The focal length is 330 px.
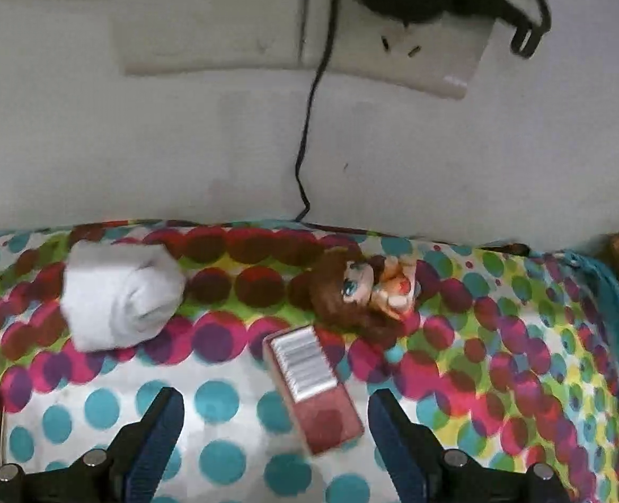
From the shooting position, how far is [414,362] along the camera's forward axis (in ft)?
0.593

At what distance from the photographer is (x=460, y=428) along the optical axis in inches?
6.27

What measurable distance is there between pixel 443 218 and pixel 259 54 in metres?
0.168

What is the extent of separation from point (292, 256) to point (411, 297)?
0.276 ft

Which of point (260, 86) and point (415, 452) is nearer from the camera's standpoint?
point (415, 452)

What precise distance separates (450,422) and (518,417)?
2.33 inches

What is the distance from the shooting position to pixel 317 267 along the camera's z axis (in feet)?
0.579

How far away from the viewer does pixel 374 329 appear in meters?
0.169

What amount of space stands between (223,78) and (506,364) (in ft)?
0.799

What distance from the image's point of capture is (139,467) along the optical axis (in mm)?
62

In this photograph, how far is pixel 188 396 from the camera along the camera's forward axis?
153mm

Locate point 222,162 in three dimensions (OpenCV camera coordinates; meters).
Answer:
(-0.050, -0.054, 0.184)

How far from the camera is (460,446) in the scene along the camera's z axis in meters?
0.153

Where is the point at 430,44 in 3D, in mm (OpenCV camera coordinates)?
(57, -97, 121)

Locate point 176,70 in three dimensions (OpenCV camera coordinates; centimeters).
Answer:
(-6.0, -9.1, 13.1)

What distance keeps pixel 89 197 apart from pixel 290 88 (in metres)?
0.156

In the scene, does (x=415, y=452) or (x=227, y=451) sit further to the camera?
(x=227, y=451)

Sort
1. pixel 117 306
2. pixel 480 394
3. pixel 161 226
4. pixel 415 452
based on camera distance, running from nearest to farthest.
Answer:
pixel 415 452 < pixel 117 306 < pixel 480 394 < pixel 161 226

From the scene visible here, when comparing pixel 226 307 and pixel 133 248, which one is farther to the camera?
pixel 226 307

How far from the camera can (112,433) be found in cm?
13.2

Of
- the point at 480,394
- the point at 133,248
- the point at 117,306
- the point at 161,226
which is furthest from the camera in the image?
the point at 161,226

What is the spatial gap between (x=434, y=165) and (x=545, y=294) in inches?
6.29

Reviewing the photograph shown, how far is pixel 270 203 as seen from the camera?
21.4cm
